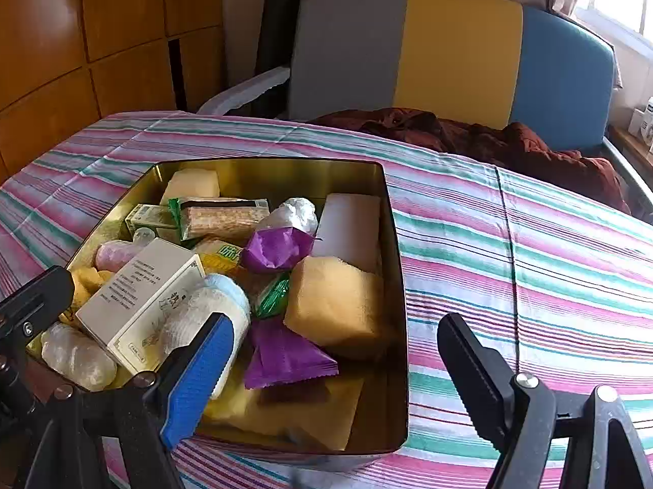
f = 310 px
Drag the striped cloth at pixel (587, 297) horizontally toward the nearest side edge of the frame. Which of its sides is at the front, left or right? Right.
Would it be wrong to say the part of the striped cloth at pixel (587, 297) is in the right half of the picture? No.
